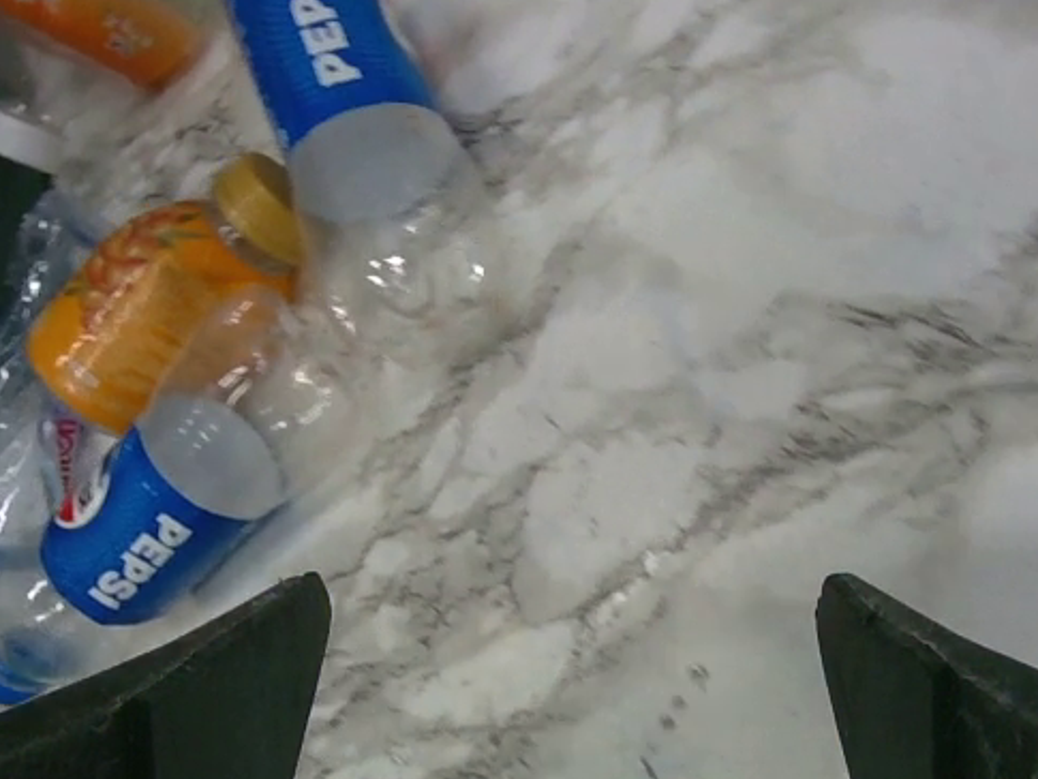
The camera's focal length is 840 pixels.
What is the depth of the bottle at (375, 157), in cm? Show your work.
True span ≈ 5.4 cm
Opposite edges: (292, 180), (455, 137)
Apparent span = √((455 − 292)² + (180 − 137)²) = 169 px
Distance from the camera = focal length × true span / apparent span = 840 × 5.4 / 169 = 26.8 cm
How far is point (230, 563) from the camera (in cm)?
34.7
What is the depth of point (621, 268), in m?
0.276
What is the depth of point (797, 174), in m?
0.252
